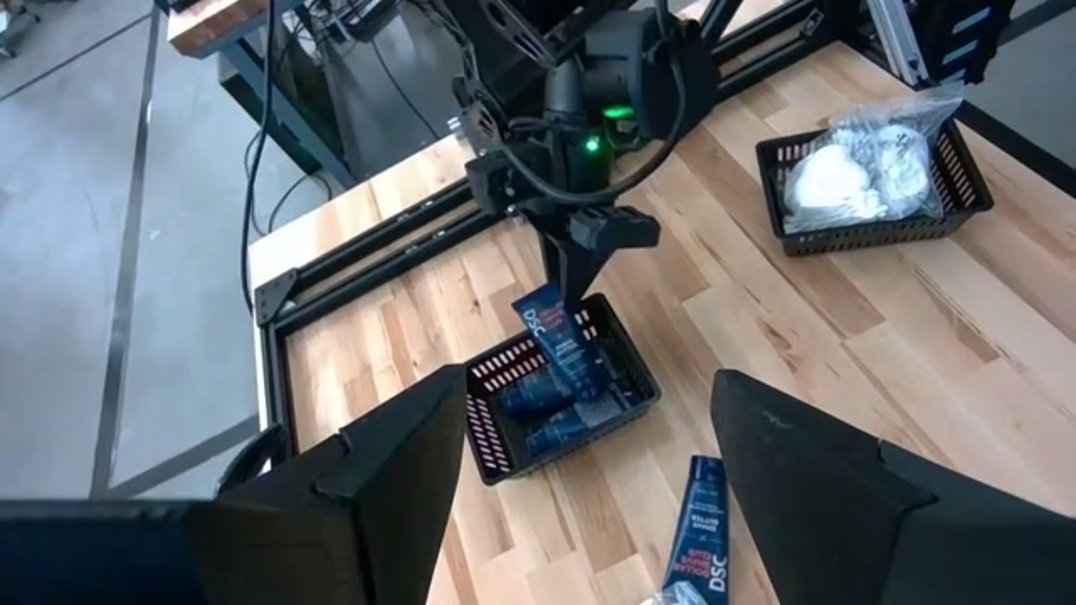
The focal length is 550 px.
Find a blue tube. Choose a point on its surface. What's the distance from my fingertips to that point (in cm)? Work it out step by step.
Where the fingertips would meet: at (592, 402), depth ≈ 11.0 cm
Blue tube: at (700, 548), depth ≈ 39.1 cm
Ahead = object depth - fingertip depth = 39.1 - 11.0 = 28.1 cm
Right of the fingertips ≈ 10.4 cm
Down from the fingertips ≈ 15.5 cm
Total distance = √(ahead² + right² + down²) = √(28.1² + 10.4² + 15.5²) = 33.7 cm
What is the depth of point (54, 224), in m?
2.907
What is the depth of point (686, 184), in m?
0.582
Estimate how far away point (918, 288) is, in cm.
45.0
